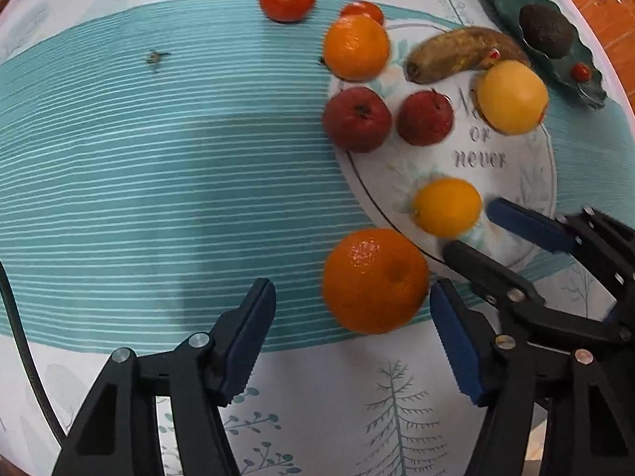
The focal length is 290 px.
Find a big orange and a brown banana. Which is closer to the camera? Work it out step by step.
Big orange: at (374, 280), depth ≈ 10.3 cm
Brown banana: at (464, 53), depth ≈ 16.0 cm
Compare the depths: 10.3 < 16.0
Closer: big orange
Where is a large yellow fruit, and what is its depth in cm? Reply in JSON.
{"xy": [513, 98], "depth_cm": 15.3}
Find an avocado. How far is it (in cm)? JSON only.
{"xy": [546, 31], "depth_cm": 19.5}
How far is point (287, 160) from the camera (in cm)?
14.2
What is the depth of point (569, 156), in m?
0.224
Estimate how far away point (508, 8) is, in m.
0.240
